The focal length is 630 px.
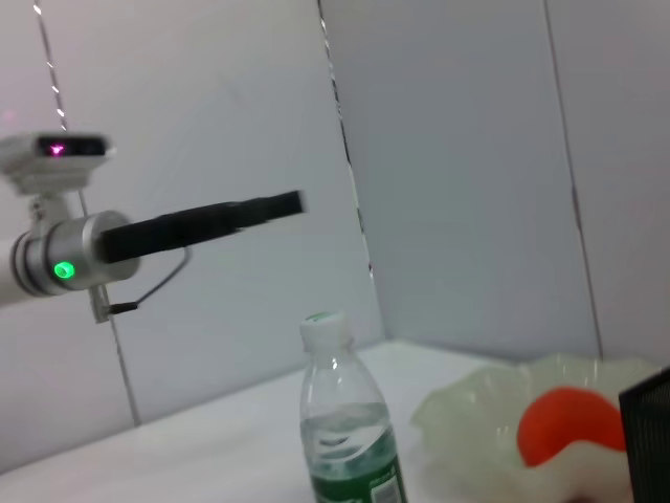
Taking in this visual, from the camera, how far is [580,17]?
65.2 centimetres

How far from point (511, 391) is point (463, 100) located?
1.257 ft

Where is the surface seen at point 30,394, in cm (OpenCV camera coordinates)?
(-38.7, 17.6, 79.6)

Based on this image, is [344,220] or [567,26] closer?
[567,26]

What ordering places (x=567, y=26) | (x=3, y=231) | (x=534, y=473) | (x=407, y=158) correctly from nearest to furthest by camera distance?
(x=534, y=473), (x=567, y=26), (x=3, y=231), (x=407, y=158)

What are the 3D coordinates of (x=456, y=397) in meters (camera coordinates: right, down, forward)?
(0.105, 0.132, 0.583)

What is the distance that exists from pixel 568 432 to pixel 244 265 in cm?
57.5

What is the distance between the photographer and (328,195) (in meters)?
1.007

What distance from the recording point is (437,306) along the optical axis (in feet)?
3.057

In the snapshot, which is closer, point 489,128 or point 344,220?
point 489,128

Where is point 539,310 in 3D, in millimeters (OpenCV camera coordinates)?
(240, 70, 775)

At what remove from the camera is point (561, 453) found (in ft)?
1.350

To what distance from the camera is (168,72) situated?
2.873 feet

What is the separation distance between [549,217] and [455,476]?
1.102 ft

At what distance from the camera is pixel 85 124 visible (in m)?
0.823

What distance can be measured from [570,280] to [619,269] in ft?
0.213

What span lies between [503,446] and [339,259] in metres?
0.514

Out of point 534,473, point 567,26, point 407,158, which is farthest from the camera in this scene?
point 407,158

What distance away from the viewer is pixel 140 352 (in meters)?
0.863

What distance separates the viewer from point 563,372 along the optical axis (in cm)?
58.9

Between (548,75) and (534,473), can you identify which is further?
(548,75)

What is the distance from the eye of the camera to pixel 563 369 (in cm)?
59.0

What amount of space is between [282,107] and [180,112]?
15.8 centimetres
